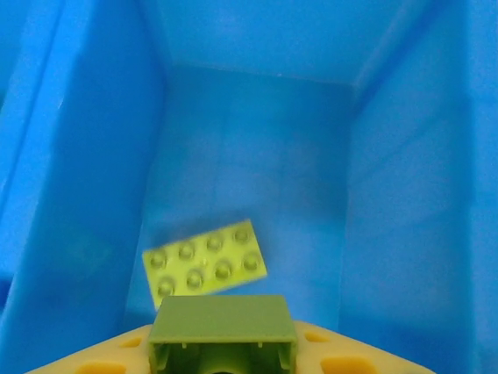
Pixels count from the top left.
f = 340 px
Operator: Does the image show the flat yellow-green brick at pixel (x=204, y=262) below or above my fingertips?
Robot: above
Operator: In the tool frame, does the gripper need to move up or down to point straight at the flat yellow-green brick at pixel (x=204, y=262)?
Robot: down
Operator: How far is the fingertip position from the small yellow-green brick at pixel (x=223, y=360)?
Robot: 0.016 m
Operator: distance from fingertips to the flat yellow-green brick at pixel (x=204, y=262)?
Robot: 0.096 m
